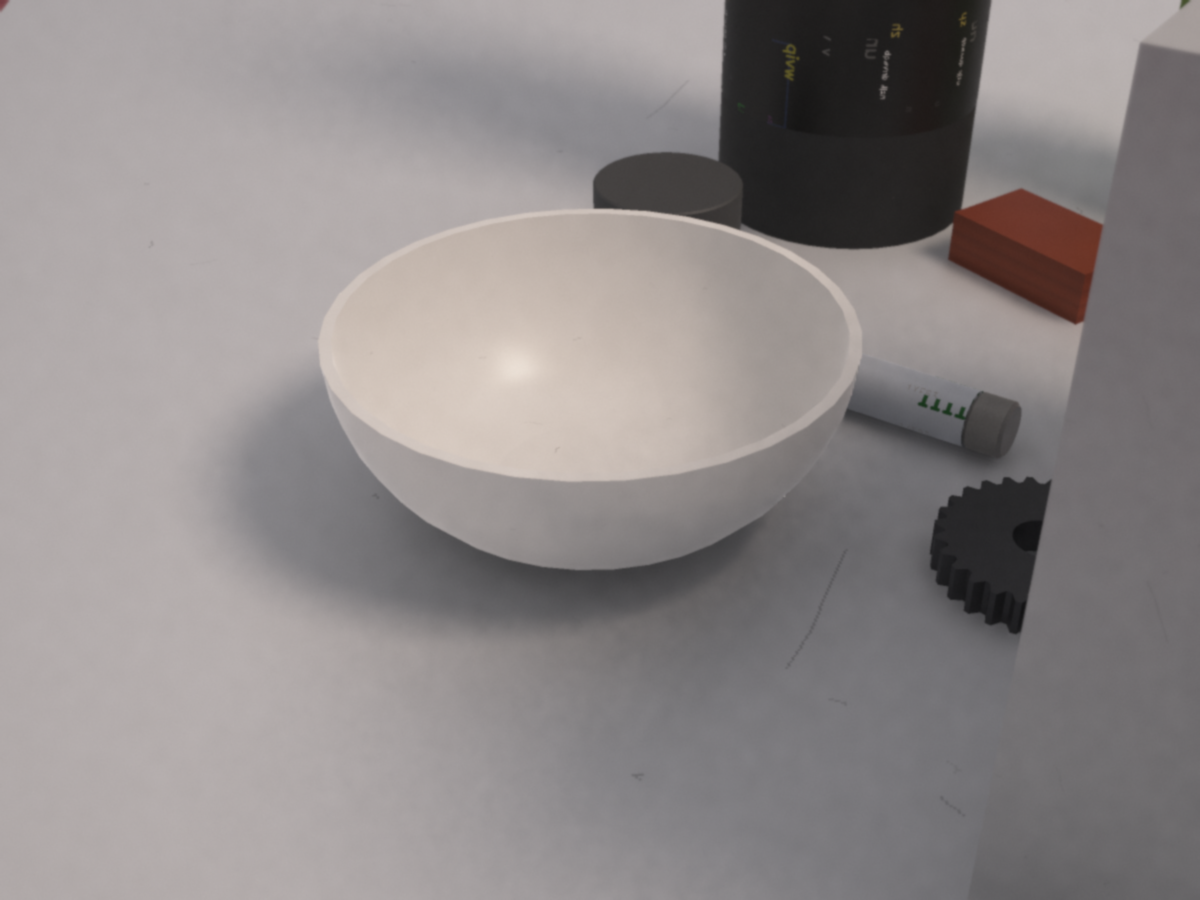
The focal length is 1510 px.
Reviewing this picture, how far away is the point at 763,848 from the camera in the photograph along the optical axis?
0.296 metres

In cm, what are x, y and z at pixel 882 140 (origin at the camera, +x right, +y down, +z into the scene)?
(9.1, -10.0, 48.8)

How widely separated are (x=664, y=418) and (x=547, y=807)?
0.139 m

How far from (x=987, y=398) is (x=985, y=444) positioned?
12 millimetres

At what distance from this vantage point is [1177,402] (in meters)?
0.199

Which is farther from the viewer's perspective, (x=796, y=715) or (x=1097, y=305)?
(x=796, y=715)

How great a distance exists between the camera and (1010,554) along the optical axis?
35.7cm

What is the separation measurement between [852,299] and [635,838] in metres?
0.233

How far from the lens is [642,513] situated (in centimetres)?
32.0

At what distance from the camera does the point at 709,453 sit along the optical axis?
1.313 ft

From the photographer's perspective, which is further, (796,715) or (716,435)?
(716,435)

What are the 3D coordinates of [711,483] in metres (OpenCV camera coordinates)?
(0.024, 0.007, 0.320)

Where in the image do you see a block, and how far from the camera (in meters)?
(1030, 250), 0.471 meters

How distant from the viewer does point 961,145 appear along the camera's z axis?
1.665ft

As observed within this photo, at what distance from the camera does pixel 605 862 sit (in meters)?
0.293

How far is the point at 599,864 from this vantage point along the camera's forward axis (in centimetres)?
29.3

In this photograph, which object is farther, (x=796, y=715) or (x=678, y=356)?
(x=678, y=356)

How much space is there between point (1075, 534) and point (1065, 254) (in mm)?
270
